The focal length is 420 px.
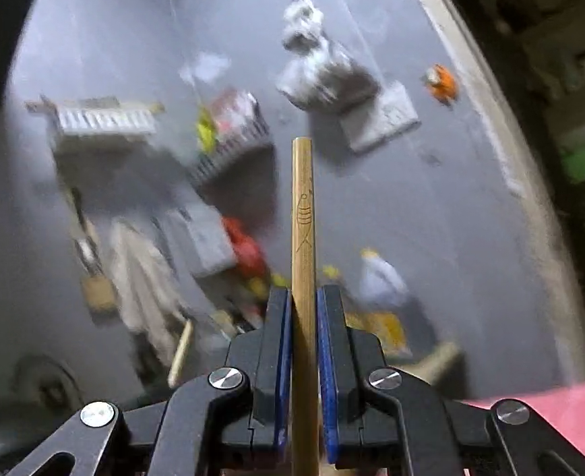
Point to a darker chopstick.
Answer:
(303,226)

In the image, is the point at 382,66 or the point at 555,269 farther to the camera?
the point at 382,66

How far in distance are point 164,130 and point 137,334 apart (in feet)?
1.896

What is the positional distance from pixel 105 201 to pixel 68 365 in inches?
15.90

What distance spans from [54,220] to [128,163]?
266 millimetres

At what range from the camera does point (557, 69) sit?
155.2cm

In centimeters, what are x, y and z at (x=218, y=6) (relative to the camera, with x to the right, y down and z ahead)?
(-23.1, -70.4, 111.6)

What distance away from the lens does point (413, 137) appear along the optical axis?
804 mm

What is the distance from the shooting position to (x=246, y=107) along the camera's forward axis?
1.036 meters

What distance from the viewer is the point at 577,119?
5.101ft

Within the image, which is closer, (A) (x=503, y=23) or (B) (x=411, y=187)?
(B) (x=411, y=187)

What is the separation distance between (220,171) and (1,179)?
1.878 feet

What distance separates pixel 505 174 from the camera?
697 millimetres

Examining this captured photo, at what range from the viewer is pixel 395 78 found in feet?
2.634

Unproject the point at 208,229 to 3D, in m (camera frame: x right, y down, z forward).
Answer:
(-0.213, -0.020, 1.043)

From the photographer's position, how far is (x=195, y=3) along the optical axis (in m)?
1.189

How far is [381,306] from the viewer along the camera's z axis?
823mm
